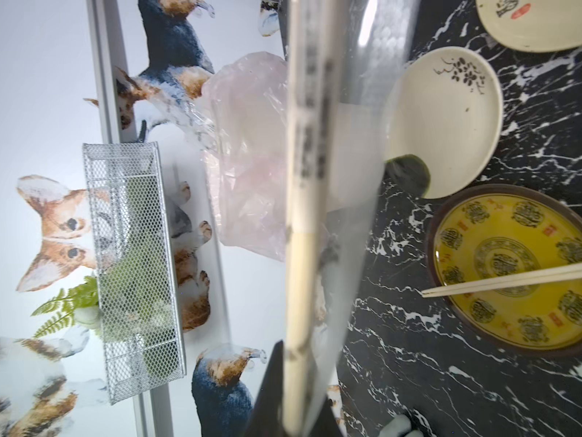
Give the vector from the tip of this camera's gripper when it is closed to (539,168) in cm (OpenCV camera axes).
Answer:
(21.2, -8.9, 10.8)

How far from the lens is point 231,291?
1.917ft

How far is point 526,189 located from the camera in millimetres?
201

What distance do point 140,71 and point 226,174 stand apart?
48.9 cm

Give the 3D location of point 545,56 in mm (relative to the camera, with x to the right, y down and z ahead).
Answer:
(207, -123, 191)

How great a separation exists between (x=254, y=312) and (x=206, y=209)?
258 mm

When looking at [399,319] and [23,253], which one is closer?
[399,319]

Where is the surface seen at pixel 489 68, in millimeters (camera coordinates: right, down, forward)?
(177, -126, 211)

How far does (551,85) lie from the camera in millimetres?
190

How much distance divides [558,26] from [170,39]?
68.9cm

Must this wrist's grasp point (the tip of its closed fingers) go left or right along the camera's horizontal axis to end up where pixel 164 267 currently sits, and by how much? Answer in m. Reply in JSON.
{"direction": "left", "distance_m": 0.217}

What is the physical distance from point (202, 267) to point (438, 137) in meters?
0.511

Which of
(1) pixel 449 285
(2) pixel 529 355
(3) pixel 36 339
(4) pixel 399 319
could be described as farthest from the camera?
(3) pixel 36 339

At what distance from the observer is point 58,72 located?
50.1 cm

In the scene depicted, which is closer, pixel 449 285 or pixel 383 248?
pixel 449 285

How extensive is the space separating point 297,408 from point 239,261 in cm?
54.8

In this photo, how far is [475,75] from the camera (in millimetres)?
231

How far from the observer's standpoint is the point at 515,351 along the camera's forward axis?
23.5 centimetres

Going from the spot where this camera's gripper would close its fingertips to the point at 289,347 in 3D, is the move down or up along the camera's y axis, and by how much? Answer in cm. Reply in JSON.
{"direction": "up", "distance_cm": 1.7}

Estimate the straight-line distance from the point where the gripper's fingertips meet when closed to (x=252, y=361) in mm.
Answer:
565

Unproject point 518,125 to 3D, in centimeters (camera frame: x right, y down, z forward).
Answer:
(20.5, -7.9, 21.3)

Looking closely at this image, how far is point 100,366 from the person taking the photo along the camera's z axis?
1.593 feet

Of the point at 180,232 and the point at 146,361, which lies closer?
the point at 146,361

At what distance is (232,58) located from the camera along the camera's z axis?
0.630m

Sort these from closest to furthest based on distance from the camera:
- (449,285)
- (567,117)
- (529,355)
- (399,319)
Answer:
(567,117), (529,355), (449,285), (399,319)

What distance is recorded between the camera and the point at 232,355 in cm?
57.2

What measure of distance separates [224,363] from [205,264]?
21.3cm
